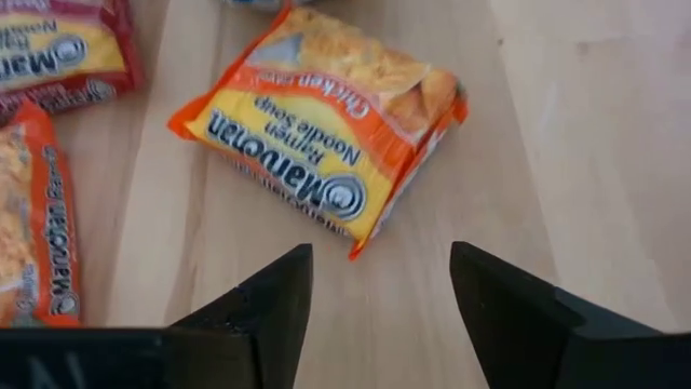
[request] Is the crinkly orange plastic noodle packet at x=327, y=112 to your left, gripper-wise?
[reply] yes
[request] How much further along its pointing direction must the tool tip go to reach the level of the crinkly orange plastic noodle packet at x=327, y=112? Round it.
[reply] 8cm or so.
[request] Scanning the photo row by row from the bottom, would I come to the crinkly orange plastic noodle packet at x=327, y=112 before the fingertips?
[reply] No.
